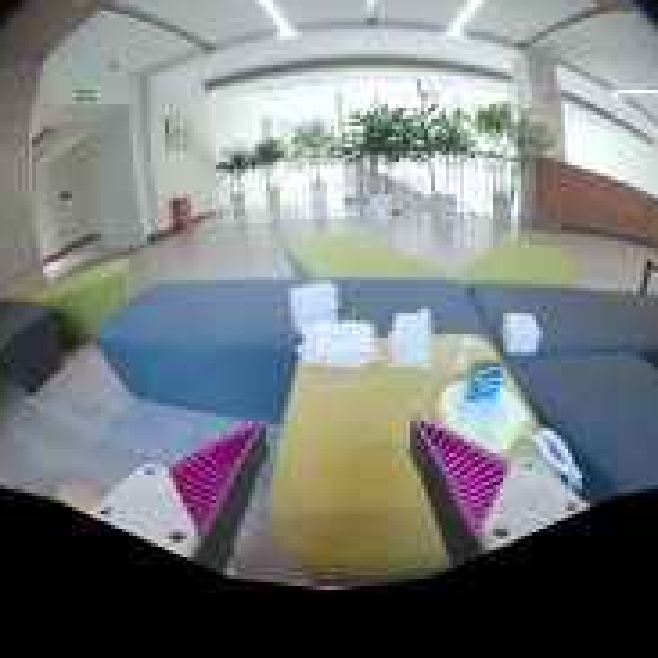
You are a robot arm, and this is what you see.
what depth is pixel (x=131, y=210) at

Maybe 4.33 m.

How far back from pixel (x=91, y=307) is pixel (x=124, y=138) along the optical axis?

It's 2.19 m farther away.

Let me know the depth of pixel (x=134, y=411).

Roughly 1.03 m.

